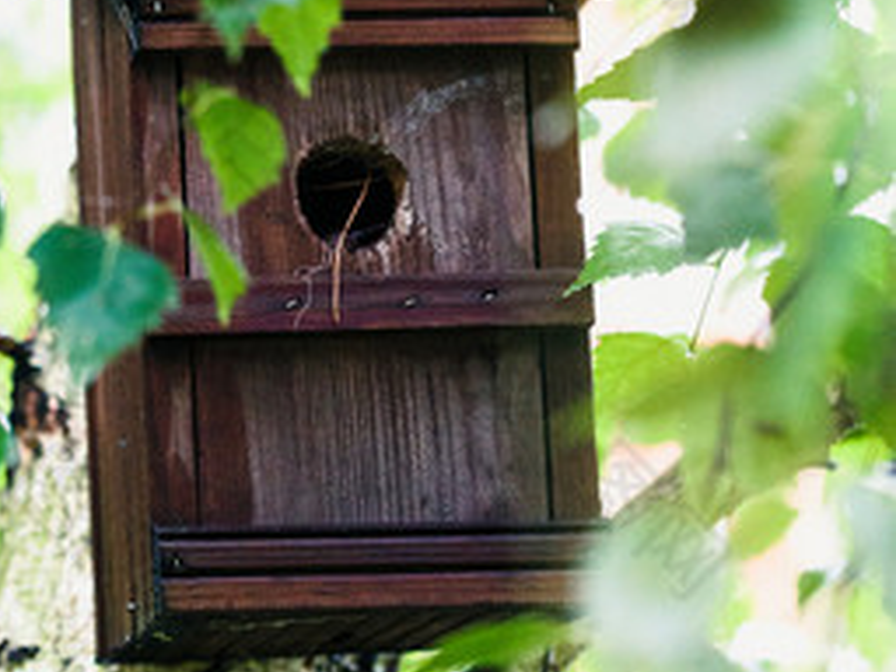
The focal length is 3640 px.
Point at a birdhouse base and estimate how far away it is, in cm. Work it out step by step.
Location: (348, 589)
Edges: (113, 652), (579, 565)
Size in pixels = √((579 - 113)² + (652 - 565)²) = 474 px
Physical size ≈ 15.4 cm
Distance = focal length × physical size / size in pixels = 3640 × 15.4 / 474 = 118.3 cm
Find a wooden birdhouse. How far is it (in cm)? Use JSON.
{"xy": [348, 267], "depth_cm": 122.9}
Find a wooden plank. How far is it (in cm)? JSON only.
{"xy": [127, 372], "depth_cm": 127.5}
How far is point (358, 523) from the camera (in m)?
1.20
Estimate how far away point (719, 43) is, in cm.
85.6
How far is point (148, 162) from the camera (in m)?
1.23
